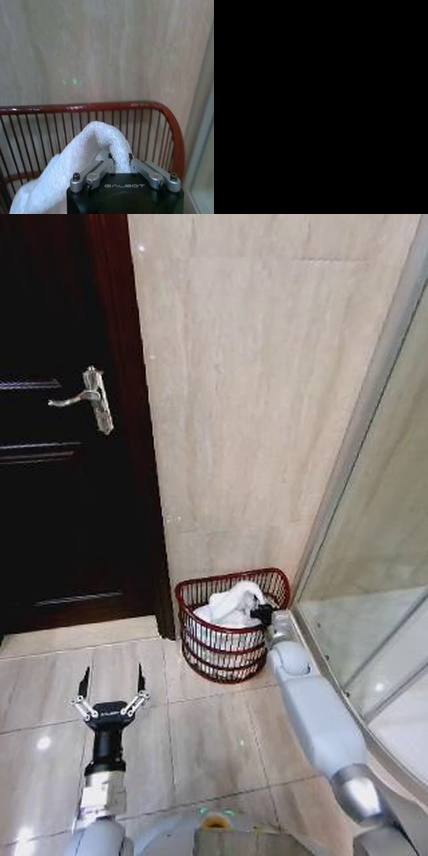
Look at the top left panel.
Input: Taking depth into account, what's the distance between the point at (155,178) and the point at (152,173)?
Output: Around 1.0 centimeters.
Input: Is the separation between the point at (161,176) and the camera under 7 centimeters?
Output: Nope.
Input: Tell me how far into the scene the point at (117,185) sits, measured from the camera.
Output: Around 12.7 centimeters.
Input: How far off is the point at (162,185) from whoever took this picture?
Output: Around 11.9 centimeters.
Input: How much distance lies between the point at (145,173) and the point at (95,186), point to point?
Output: Around 4.8 centimeters.
